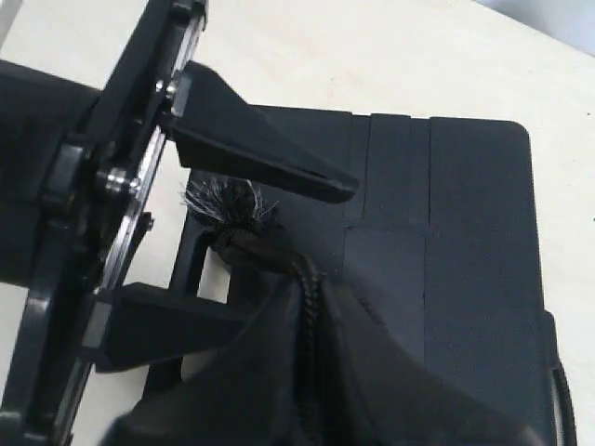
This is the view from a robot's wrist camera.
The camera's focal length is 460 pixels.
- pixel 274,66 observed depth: 41.0cm
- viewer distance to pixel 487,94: 38.1cm
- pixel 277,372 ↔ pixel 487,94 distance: 36.8cm
